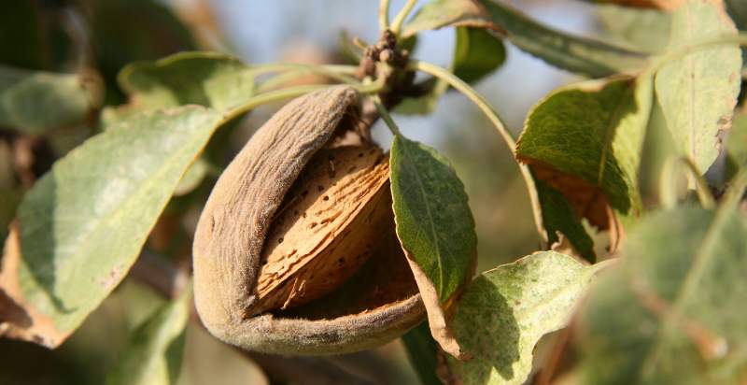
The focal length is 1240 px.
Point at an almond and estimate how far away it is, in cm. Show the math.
Pixel: (304, 237)
Edges: (299, 353), (316, 92)
Span in the image = √((316 - 299)² + (353 - 92)²) = 262 px
Physical span ≈ 4.1 cm
Distance from the camera = focal length × physical span / span in the image = 1240 × 4.1 / 262 = 19.4 cm
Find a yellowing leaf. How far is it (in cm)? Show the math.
Pixel: (591, 146)
Edges: (593, 80), (613, 247)
Span in the image = √((613 - 593)² + (247 - 80)²) = 168 px
Physical span ≈ 2.7 cm
Distance from the camera = focal length × physical span / span in the image = 1240 × 2.7 / 168 = 19.9 cm
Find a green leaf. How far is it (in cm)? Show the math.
Pixel: (433, 228)
Edges: (416, 142), (458, 355)
Span in the image = √((458 - 416)² + (355 - 142)²) = 217 px
Physical span ≈ 3.3 cm
Distance from the camera = focal length × physical span / span in the image = 1240 × 3.3 / 217 = 18.9 cm
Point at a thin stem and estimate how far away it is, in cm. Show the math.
Pixel: (499, 127)
Edges: (415, 60), (545, 241)
Span in the image = √((545 - 415)² + (241 - 60)²) = 223 px
Physical span ≈ 3.7 cm
Distance from the camera = focal length × physical span / span in the image = 1240 × 3.7 / 223 = 20.6 cm
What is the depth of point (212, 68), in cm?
23.8
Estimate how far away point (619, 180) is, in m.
0.199
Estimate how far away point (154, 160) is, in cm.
21.5
